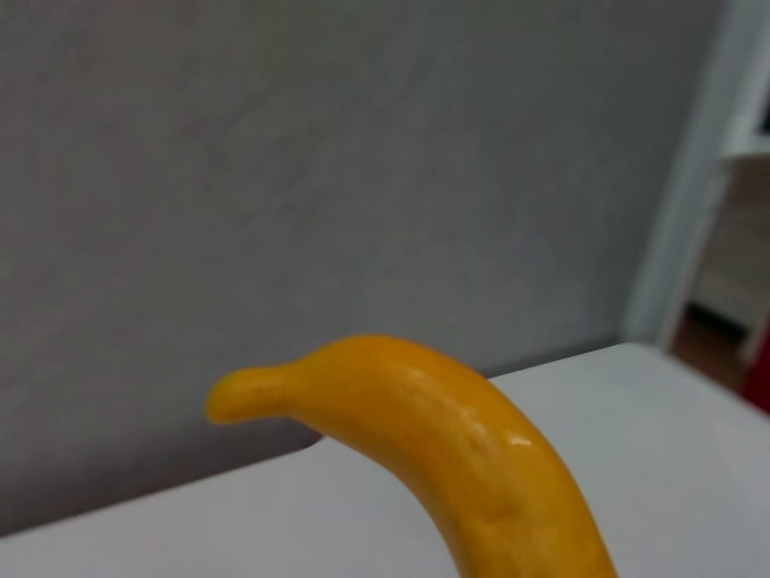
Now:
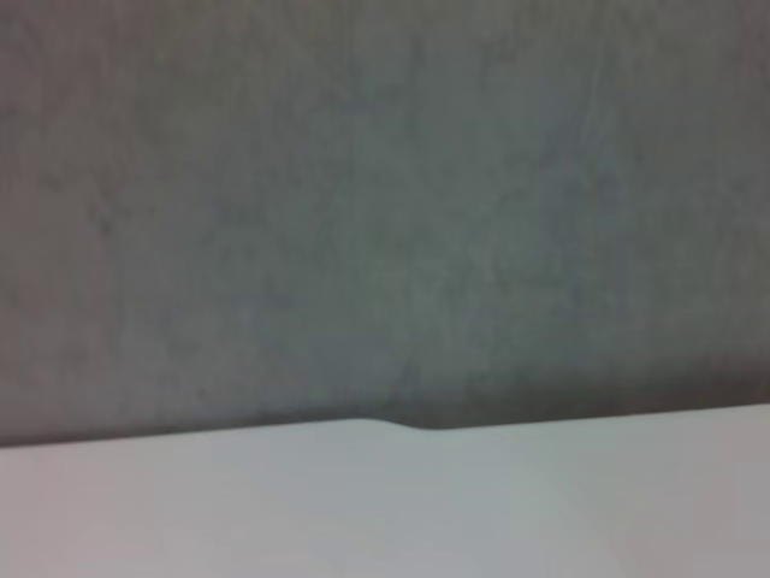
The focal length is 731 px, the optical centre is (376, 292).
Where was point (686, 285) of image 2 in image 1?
[189, 340]
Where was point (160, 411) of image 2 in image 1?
out of view
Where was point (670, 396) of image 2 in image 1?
[194, 441]
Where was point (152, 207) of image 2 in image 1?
out of view
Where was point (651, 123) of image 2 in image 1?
[114, 190]
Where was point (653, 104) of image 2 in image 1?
[112, 171]
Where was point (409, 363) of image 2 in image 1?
out of view
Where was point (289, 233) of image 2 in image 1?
out of view
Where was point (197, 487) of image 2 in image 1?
out of view
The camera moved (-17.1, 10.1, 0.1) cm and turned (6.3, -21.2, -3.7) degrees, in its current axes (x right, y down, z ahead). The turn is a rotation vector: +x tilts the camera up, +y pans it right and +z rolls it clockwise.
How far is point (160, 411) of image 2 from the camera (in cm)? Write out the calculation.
Match in image 1: out of view, so can't triangulate
Estimated depth: about 53.5 cm
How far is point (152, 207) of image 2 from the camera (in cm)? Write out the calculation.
Match in image 1: out of view, so can't triangulate
Estimated depth: about 48.1 cm
